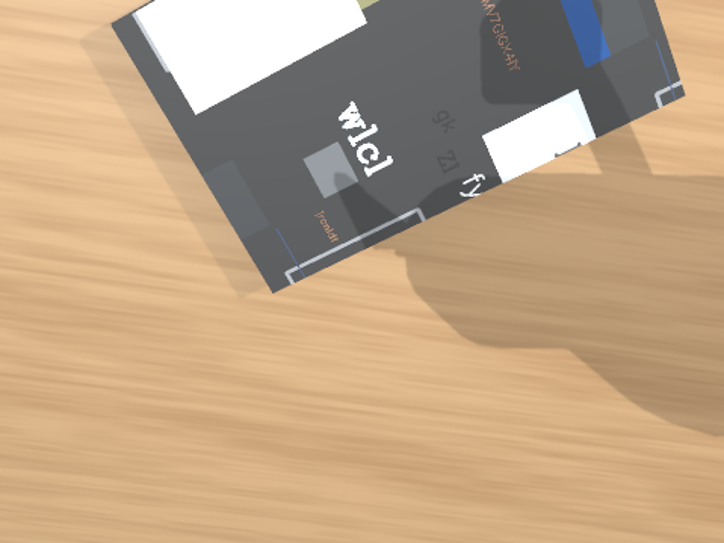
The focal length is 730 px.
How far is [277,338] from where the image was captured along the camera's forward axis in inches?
16.10

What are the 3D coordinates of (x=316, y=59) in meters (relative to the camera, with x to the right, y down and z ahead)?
(-0.021, -0.097, 0.331)

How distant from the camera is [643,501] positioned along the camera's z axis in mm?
472

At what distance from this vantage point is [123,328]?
40.1 centimetres

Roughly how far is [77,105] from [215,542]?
28.4cm

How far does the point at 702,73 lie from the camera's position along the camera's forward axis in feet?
1.195

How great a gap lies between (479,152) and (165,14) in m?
0.160

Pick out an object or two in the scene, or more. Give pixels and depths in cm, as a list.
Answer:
- book [401, 59]: 33.4 cm

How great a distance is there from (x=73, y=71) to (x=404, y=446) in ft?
0.918

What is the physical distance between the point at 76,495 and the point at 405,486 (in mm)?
204

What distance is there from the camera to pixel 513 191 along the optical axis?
0.383 meters

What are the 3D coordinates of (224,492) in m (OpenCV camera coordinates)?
(-0.085, 0.136, 0.450)

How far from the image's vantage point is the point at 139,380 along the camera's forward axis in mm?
415

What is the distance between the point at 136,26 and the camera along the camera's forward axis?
32.0cm

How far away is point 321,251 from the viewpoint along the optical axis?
37.0 centimetres
